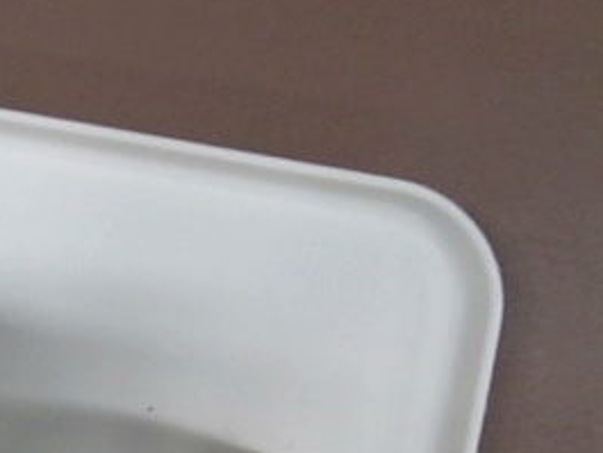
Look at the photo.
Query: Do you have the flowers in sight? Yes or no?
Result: no
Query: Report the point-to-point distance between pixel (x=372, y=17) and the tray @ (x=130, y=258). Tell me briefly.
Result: Just about 10 cm.
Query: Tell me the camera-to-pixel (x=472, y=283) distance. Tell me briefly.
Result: I'd estimate 25 cm.
